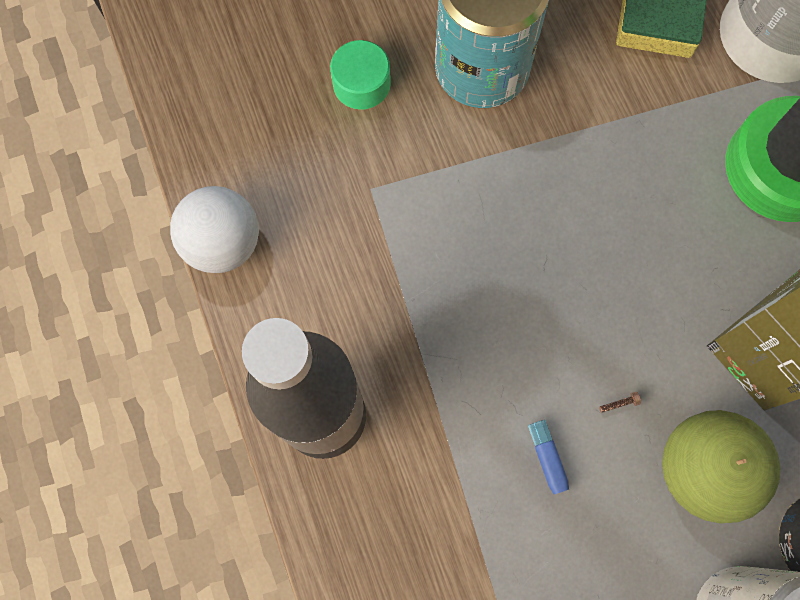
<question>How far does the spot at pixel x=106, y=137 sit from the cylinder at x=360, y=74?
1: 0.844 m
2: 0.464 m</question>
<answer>1</answer>
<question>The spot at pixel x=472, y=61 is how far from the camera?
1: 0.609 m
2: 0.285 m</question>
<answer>1</answer>
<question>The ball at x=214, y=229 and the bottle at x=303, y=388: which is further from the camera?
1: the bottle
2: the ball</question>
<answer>2</answer>
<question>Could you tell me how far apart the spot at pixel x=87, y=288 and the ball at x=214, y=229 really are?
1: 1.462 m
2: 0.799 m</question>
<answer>2</answer>
